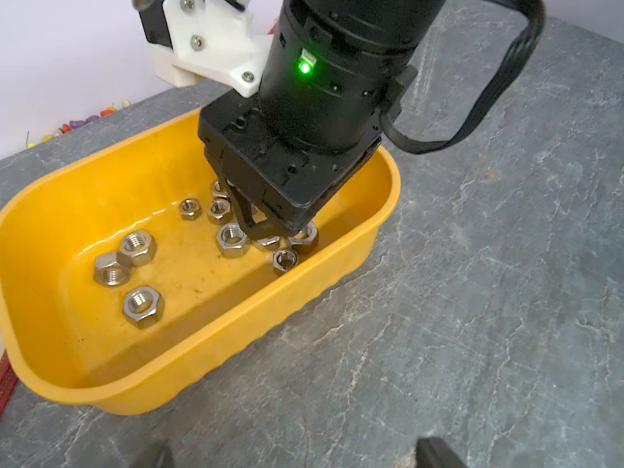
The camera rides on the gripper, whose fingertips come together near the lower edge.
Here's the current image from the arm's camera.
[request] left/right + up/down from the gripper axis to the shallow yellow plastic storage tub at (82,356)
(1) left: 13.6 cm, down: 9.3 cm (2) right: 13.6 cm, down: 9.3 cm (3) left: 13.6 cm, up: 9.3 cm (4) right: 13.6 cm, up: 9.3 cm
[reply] (1)
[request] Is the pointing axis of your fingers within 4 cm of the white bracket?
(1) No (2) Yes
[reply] (1)
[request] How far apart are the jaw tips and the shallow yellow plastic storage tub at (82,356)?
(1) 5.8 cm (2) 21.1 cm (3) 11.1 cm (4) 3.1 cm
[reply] (2)
